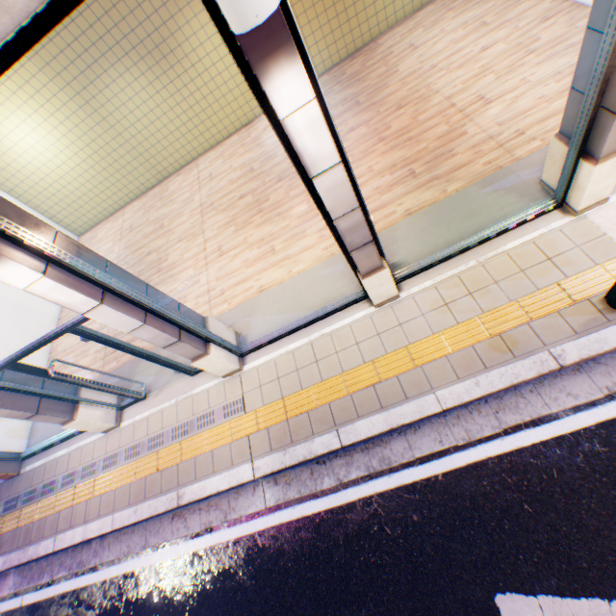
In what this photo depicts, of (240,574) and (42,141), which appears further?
(42,141)

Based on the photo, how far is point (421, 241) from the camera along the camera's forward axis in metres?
4.98

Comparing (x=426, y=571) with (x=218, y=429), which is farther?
(x=218, y=429)

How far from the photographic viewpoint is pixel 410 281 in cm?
474

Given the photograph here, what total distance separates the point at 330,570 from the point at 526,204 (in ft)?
18.3

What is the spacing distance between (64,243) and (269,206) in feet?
14.7

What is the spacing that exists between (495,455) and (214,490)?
3.84 metres

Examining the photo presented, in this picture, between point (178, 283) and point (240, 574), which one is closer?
point (240, 574)

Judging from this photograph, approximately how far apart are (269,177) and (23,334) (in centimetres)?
738

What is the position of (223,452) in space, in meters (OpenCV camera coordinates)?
(-1.31, 2.25, 4.79)

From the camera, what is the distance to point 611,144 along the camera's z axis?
3.33 meters

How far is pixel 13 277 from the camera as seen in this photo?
281 centimetres

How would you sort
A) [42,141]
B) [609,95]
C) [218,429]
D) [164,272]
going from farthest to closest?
1. [42,141]
2. [164,272]
3. [218,429]
4. [609,95]

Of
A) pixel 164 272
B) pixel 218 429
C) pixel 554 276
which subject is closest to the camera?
pixel 554 276

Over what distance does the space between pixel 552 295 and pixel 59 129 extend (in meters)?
11.5

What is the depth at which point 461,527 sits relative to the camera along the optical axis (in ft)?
11.2

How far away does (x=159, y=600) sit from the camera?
175 inches

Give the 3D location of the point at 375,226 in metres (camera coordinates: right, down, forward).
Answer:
(1.21, -1.45, 5.51)

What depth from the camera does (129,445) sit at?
5.67 meters

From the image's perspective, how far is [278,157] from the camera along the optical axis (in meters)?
7.79

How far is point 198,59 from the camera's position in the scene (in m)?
7.69

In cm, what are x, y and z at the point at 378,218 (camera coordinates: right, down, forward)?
(128, -163, 557)

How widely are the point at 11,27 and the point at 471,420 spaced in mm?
5041
